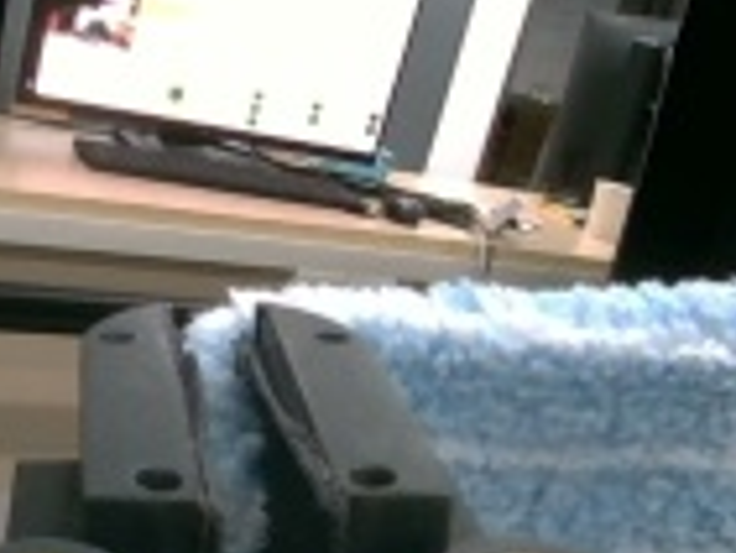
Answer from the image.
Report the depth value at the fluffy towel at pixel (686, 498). about 0.13m
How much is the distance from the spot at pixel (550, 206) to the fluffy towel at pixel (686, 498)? about 2.21m
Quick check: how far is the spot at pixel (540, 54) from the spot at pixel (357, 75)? about 3.83m
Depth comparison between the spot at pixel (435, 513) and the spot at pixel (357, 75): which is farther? the spot at pixel (357, 75)
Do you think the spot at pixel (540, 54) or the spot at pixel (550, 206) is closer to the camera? the spot at pixel (550, 206)
